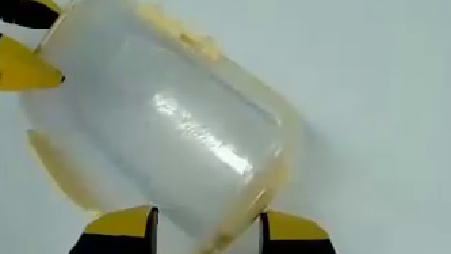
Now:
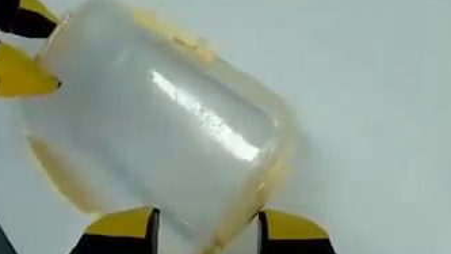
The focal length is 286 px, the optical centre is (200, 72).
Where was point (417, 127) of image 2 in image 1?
hidden
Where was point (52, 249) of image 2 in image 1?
out of view
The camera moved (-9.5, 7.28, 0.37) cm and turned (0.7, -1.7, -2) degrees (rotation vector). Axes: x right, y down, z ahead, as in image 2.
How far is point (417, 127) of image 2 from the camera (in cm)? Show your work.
Match in image 1: hidden, so can't triangulate
Depth by eye ≈ 15.9 cm
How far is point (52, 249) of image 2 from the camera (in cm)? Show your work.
Match in image 1: out of view, so can't triangulate
Depth by eye ≈ 20.9 cm
